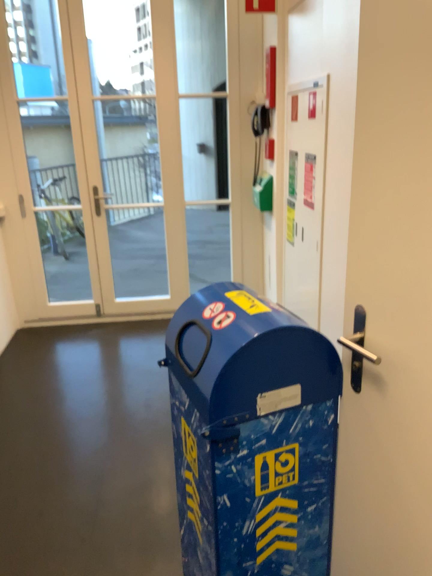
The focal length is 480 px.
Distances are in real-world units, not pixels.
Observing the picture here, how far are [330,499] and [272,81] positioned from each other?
2.45 m

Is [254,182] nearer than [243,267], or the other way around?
[254,182]

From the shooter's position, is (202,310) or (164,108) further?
(164,108)

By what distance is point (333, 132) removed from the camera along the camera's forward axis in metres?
2.26

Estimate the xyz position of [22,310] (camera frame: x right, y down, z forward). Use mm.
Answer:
(-1563, 234, 3914)

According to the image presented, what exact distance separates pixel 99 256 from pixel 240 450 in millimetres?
2865

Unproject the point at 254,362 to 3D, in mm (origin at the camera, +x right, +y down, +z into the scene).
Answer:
(93, 191, 1144)

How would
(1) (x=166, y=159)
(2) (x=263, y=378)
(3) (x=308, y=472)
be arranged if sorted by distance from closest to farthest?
(2) (x=263, y=378), (3) (x=308, y=472), (1) (x=166, y=159)

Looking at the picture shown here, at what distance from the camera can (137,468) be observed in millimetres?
2289

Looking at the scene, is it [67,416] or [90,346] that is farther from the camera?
[90,346]

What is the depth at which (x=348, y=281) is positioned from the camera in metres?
1.15

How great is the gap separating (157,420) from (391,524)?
1.69 metres

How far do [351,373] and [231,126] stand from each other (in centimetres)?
271

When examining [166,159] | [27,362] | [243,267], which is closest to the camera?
[27,362]

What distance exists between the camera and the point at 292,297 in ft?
10.5

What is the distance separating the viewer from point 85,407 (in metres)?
2.81

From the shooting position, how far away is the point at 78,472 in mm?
2275

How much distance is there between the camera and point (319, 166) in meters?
2.45

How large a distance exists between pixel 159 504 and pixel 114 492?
22cm

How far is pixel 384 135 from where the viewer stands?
3.23 feet

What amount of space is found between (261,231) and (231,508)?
2753 millimetres

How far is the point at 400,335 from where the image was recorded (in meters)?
1.03

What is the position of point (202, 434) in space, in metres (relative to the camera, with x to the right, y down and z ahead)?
(-0.03, 0.38, 1.20)
